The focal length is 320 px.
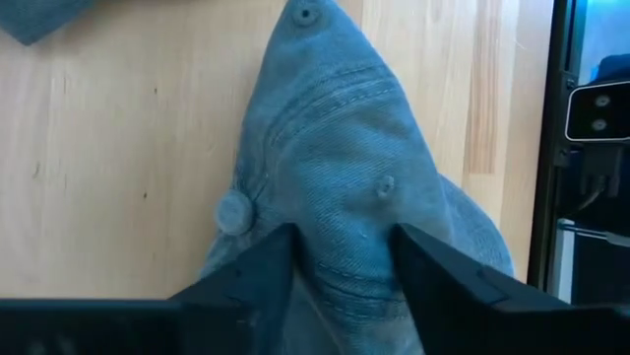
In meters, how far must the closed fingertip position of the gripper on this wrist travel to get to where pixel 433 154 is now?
0.142

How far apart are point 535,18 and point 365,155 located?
0.275 metres

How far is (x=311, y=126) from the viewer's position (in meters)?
0.105

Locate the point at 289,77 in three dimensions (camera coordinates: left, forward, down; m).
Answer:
(0.010, 0.111, -0.036)

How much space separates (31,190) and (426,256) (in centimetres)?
15.4

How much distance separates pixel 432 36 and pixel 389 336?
0.200 metres

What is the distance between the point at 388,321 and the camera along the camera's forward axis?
0.098 meters

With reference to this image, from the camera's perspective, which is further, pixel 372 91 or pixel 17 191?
pixel 17 191

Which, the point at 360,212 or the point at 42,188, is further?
the point at 42,188

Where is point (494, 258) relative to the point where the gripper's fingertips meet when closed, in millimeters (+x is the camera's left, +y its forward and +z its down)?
(-71, 36, 17)

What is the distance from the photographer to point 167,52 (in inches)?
5.86

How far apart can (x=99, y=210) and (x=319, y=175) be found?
0.105m

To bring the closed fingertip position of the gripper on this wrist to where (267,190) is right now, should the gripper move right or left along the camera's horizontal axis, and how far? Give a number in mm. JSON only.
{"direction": "left", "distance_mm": 28}

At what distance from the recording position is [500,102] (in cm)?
25.6

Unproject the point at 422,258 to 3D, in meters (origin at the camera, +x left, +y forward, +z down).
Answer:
(-0.027, 0.082, 0.020)

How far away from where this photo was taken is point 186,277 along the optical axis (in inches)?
6.19

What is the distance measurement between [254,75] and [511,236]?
0.245 metres

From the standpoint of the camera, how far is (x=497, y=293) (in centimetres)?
6.1

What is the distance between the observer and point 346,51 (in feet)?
0.361

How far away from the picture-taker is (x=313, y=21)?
4.45 inches

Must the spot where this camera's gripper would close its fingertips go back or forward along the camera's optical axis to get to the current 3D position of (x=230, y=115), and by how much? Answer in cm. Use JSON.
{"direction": "forward", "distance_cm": 5.4}

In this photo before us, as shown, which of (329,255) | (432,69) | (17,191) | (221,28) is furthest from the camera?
(432,69)

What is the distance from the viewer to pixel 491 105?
0.823ft

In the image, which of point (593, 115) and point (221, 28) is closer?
point (221, 28)

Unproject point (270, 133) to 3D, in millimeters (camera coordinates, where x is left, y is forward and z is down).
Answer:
(16, 110, -16)

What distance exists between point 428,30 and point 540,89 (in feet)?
0.450

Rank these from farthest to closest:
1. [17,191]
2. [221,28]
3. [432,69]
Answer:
1. [432,69]
2. [221,28]
3. [17,191]
